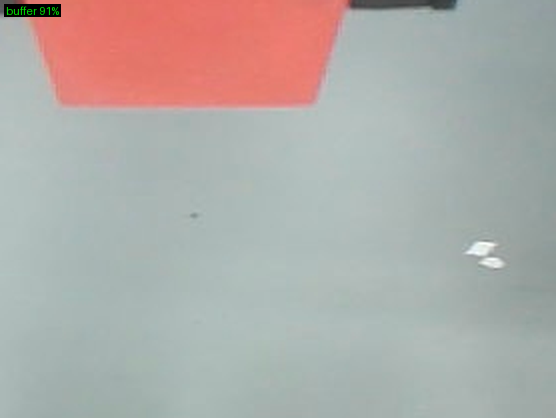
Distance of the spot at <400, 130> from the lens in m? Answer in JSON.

{"value_m": 1.88}

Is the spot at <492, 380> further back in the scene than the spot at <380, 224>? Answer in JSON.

{"value": true}

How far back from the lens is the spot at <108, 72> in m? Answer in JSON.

{"value_m": 0.11}

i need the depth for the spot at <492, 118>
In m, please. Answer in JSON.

{"value_m": 1.86}

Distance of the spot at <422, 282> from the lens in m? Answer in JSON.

{"value_m": 2.43}

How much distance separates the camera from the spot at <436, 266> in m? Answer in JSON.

{"value_m": 2.36}

